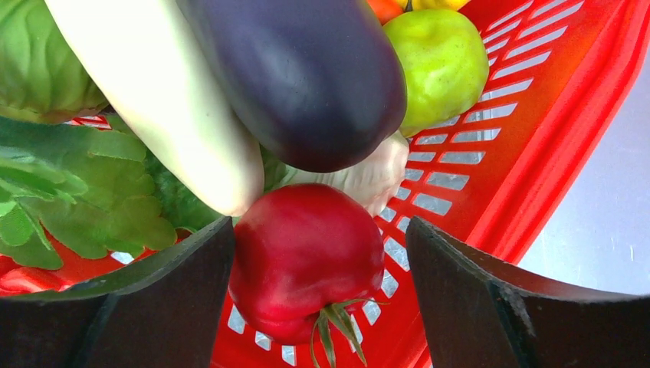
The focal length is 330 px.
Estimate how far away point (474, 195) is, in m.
0.157
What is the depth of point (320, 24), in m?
0.116
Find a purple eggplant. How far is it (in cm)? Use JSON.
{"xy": [301, 57], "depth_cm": 11.5}
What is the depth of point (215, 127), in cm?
15.1
